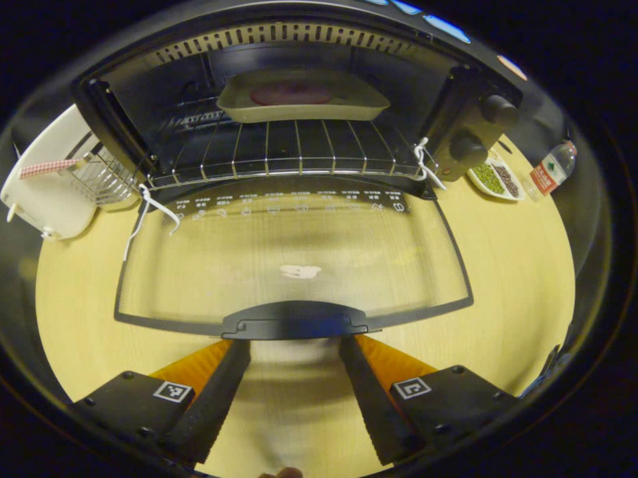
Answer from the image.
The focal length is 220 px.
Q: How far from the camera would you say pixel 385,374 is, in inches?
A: 3 inches.
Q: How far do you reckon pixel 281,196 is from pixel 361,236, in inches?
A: 3 inches.
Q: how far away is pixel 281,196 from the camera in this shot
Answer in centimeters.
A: 20 centimeters.
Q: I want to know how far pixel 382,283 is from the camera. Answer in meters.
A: 0.17 meters.
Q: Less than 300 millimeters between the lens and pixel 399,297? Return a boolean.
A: True
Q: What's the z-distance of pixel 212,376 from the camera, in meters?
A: 0.08 meters.
